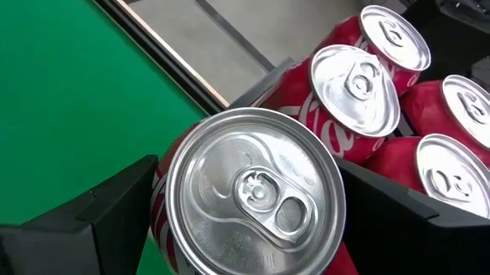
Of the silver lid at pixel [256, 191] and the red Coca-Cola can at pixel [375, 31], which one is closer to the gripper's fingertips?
The silver lid.
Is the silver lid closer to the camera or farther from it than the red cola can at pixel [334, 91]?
Closer.
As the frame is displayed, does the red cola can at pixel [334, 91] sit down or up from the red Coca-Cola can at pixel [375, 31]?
Down.
